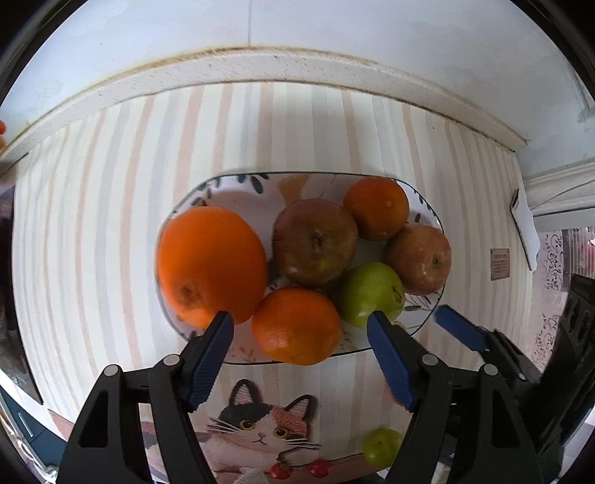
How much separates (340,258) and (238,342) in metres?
0.11

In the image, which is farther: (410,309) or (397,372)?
(410,309)

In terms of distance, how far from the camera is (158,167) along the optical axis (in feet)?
0.61

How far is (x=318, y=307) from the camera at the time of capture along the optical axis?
0.14 metres

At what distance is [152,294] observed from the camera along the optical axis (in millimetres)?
184

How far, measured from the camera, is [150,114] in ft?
0.61

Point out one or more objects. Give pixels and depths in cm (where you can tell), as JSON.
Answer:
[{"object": "green apple", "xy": [369, 293], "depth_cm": 15.1}, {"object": "striped pink-and-cream cloth", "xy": [111, 223], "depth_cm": 17.7}, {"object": "white tiled wall", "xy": [334, 26]}, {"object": "white plate", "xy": [420, 203], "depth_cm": 20.1}]

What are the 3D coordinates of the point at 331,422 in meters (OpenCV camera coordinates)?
(0.037, 0.192, 0.207)

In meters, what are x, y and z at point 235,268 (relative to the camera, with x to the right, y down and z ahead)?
(-0.036, 0.009, 0.125)

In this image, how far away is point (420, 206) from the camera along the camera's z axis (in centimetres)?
20.3

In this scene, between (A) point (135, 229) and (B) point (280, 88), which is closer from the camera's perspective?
(A) point (135, 229)

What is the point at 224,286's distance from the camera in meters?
0.12

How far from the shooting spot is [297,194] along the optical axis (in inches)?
7.52

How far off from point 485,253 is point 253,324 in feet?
1.06

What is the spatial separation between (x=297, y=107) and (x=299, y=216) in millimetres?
148

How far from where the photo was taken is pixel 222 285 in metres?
0.12

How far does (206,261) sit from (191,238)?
0.054 feet

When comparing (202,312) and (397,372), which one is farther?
(202,312)
